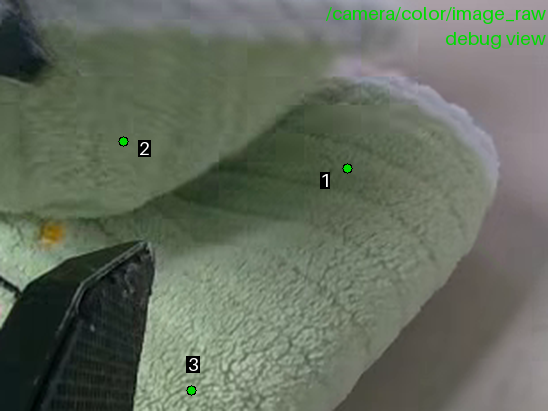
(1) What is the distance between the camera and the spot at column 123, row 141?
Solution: ~140 mm
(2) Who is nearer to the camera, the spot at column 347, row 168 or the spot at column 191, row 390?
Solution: the spot at column 191, row 390
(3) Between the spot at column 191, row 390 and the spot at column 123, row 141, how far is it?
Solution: ~50 mm
